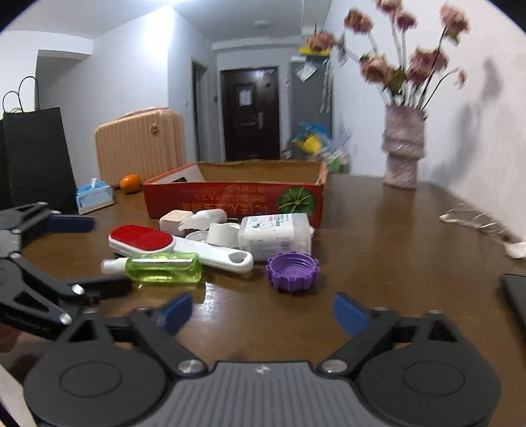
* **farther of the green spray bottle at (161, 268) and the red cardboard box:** The red cardboard box.
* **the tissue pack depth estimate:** 51.4 cm.
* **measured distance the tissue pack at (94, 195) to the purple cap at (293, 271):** 55.6 cm.
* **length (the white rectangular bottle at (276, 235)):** 8.4 cm.
